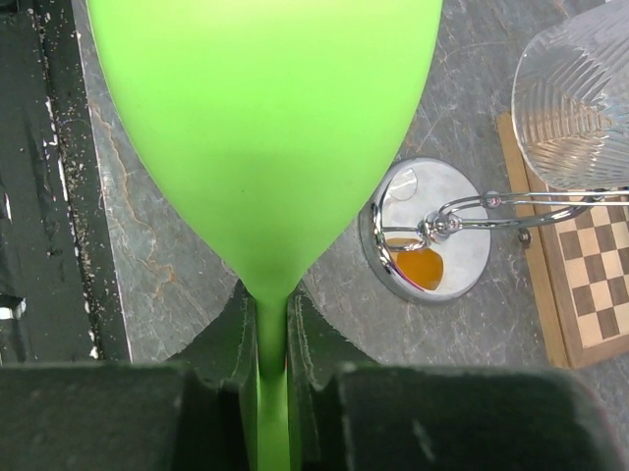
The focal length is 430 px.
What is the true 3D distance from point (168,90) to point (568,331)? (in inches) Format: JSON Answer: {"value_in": 20.0}
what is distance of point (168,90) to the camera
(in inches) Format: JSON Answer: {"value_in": 3.1}
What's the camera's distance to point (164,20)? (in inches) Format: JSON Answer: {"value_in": 2.9}
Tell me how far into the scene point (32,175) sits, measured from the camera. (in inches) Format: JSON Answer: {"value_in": 11.5}
